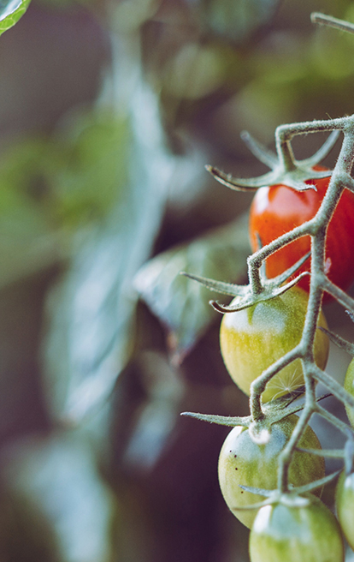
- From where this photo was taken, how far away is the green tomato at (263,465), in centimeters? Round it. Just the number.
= 17
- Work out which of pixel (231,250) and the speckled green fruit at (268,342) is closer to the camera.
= speckled green fruit at (268,342)
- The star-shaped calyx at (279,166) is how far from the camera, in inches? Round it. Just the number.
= 8
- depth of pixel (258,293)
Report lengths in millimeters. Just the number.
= 181
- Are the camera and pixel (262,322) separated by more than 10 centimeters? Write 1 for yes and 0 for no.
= 1
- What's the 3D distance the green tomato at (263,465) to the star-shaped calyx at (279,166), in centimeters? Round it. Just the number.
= 8
